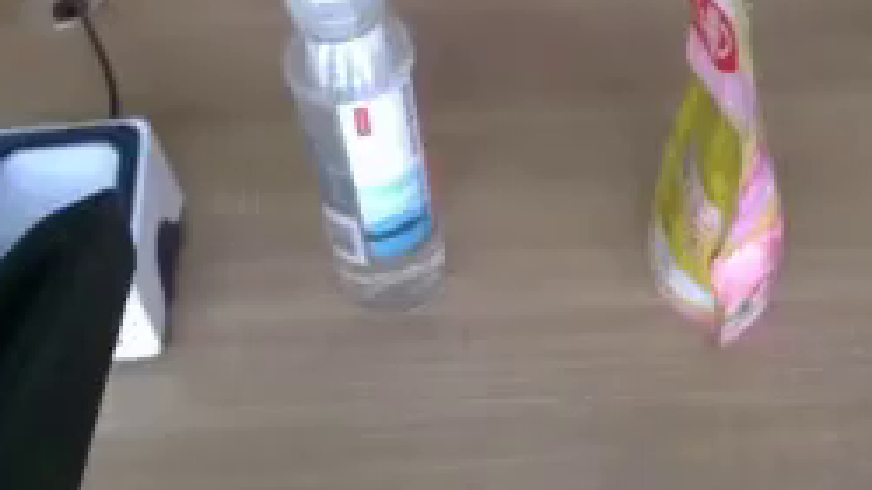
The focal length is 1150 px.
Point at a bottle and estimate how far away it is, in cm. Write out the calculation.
Position in the image: (351, 57)
Endpoints: (305, 135), (416, 117)
Apparent size = sqrt((416 - 305)^2 + (135 - 117)^2) = 112 px
Actual size: about 4.8 cm
Depth = focal length * actual size / apparent size = 1150 * 4.8 / 112 = 49.3 cm
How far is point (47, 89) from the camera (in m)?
0.719
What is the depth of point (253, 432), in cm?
56.1
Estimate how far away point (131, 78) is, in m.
0.721
